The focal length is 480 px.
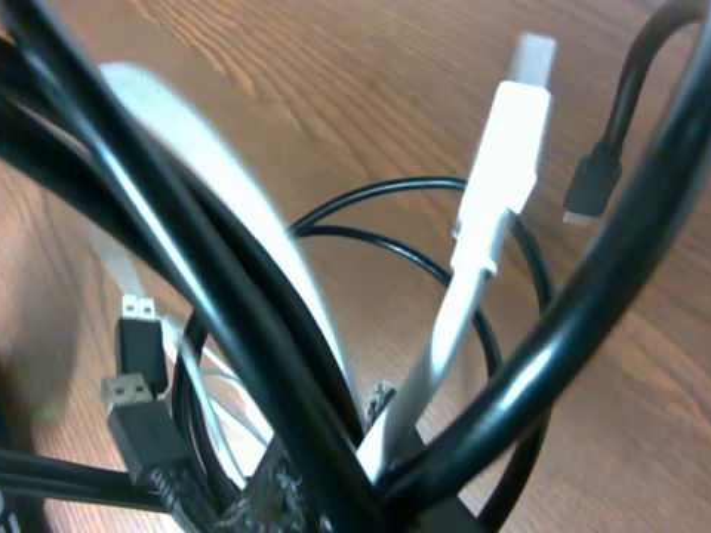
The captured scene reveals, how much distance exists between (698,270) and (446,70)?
233 mm

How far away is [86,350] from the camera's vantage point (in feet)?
1.399

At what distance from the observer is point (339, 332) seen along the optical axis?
34.8 centimetres

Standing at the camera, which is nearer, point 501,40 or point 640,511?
point 640,511

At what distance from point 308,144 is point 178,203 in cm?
37.3

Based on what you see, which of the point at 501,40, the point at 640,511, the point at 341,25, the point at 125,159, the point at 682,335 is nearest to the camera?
the point at 125,159

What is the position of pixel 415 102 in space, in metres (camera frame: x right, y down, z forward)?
(0.049, -0.135, 0.396)

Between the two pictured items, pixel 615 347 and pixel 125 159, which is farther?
pixel 615 347

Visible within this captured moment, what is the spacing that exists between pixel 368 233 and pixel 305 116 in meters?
0.140

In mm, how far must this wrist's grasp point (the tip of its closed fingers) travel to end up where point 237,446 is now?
278

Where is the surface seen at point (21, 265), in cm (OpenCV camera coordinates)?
(-36.2, -0.1, 50.1)

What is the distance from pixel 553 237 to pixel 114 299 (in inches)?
14.76

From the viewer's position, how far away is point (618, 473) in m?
0.266

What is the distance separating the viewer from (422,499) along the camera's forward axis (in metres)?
0.069

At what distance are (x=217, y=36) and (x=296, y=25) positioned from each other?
0.333ft

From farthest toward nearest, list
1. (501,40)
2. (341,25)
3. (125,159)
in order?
1. (341,25)
2. (501,40)
3. (125,159)

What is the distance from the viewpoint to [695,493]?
252mm

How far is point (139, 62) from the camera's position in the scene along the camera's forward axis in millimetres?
551

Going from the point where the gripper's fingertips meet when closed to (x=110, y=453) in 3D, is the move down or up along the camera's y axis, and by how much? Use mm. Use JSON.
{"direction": "down", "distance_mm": 118}

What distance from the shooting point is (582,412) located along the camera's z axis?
281 mm

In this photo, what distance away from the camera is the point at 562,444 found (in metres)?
0.279

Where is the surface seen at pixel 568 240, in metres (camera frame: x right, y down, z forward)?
(0.137, -0.017, 0.317)

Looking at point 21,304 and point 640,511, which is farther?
point 21,304

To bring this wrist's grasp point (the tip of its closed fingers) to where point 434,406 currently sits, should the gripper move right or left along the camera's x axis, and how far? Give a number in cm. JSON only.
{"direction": "right", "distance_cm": 5.5}

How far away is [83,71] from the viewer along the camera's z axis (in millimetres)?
62

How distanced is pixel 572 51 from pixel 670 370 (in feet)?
0.778

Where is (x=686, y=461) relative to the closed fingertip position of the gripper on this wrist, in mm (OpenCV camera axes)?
(178, 67, 163)
